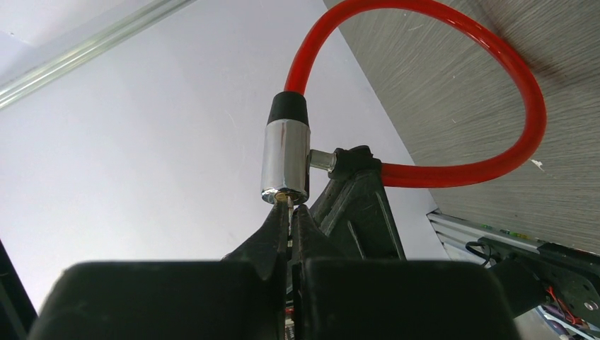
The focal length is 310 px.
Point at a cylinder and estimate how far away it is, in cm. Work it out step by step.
Position in the image: (286, 151)
Endpoints: (263, 161), (309, 162)
Apparent size = √((309 − 263)² + (162 − 161)²) = 46 px
Real size ≈ 2.3 cm
Distance = focal length × real size ÷ apparent size = 310 × 2.3 ÷ 46 = 15.5 cm
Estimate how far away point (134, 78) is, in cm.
70.6
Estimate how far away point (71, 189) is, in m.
0.706
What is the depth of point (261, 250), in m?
0.088
